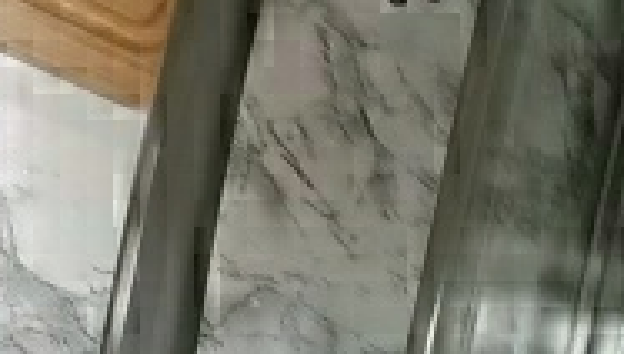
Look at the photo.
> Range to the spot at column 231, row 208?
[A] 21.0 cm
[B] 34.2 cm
B
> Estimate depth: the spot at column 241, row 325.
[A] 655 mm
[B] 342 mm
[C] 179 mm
B
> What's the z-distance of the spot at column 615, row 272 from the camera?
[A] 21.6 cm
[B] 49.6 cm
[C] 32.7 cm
C
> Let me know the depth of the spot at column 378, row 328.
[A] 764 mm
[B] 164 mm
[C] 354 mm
C
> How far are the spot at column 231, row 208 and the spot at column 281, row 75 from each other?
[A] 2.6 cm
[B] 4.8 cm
B
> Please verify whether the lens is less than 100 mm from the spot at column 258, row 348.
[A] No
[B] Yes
A
